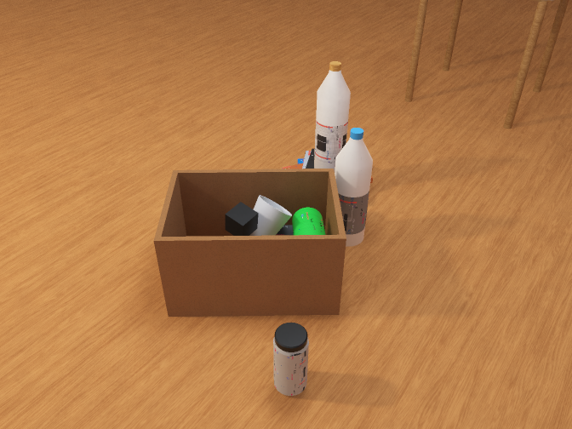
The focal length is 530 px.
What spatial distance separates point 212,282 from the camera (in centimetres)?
110.1

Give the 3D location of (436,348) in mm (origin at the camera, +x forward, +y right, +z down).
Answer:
(1099, 312, 279)

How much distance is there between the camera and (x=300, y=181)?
1250 millimetres

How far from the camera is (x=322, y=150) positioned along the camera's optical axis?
1.458 meters

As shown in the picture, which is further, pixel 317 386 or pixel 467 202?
pixel 467 202

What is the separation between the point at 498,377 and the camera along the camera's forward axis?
104.3 cm

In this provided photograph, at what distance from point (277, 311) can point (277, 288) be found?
69mm

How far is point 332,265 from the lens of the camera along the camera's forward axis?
1081mm

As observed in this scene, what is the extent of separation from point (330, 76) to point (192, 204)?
48.2 centimetres

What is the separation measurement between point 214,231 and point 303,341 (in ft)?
1.622

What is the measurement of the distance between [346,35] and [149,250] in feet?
5.859

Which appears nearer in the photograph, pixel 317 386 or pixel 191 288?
pixel 317 386

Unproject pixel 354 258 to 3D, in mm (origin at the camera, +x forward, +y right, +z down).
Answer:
(1321, 172, 110)

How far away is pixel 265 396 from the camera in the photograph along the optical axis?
39.56 inches

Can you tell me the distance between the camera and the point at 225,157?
5.601 ft

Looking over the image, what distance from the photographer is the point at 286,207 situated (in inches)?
50.99

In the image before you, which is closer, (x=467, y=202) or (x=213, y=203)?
(x=213, y=203)
